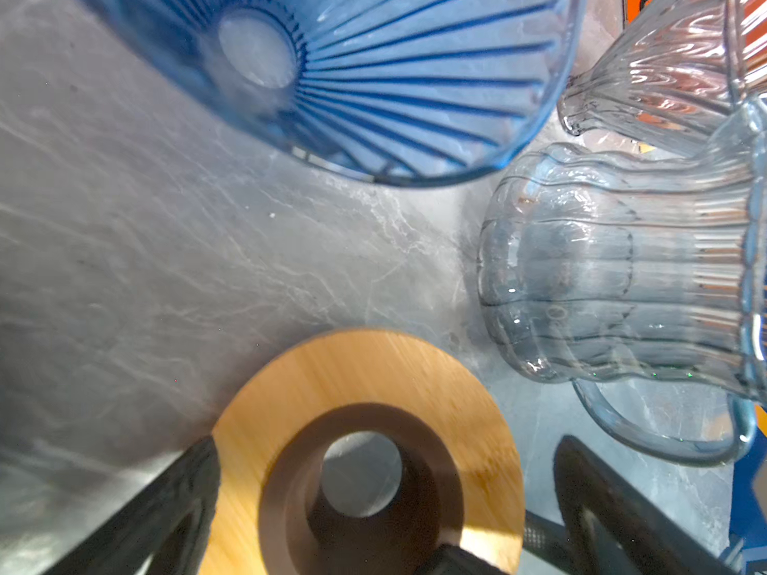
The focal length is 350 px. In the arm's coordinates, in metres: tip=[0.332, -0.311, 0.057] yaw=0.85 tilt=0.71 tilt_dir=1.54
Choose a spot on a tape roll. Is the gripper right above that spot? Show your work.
Tape roll: pixel (357, 380)
Spot straight below the gripper: (366, 442)
Error right in the image ~ -0.002 m
Error up in the image ~ 0.017 m
Image right, in the arm's axes = (cos(yaw), sin(yaw)) = (cos(0.85), sin(0.85)) = (0.660, 0.751)
Image up, in the arm's axes = (-sin(yaw), cos(yaw)) = (-0.751, 0.660)
Move = error right * image right + error up * image up = -0.002 * (0.660, 0.751) + 0.017 * (-0.751, 0.660) = (-0.014, 0.010) m
Goal = tip + move = (0.332, -0.311) + (-0.014, 0.010) = (0.318, -0.301) m
Length of the move = sqrt((-0.014)**2 + 0.010**2) = 0.017 m
Lined up (within 0.02 m)? 0.017 < 0.02, so yes
